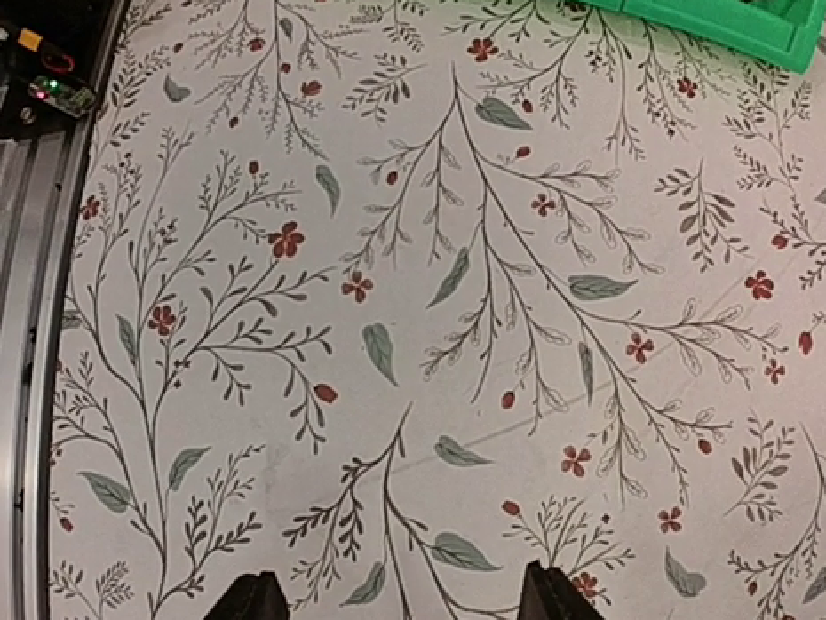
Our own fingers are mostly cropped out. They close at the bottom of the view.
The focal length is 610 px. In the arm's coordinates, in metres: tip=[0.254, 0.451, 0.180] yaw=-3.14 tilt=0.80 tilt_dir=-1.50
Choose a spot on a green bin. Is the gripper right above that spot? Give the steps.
Green bin: at (775, 27)
Where the gripper would land: (427, 542)
Gap right in the image ≈ 0.219 m
Gap up in the image ≈ 0.254 m
Image right, in the arm's axes = (cos(yaw), sin(yaw)) = (cos(-3.14), sin(-3.14)) = (-1.000, -0.002)
Image up, in the arm's axes = (-sin(yaw), cos(yaw)) = (0.002, -1.000)
Move = gap right * image right + gap up * image up = 0.219 * (-1.000, -0.002) + 0.254 * (0.002, -1.000) = (-0.218, -0.254) m
New position = tip + move = (0.254, 0.451) + (-0.218, -0.254) = (0.036, 0.197) m
Length of the move = sqrt((-0.218)^2 + (-0.254)^2) = 0.335 m
Lined up (within 0.02 m)? 0.335 >= 0.02, so no
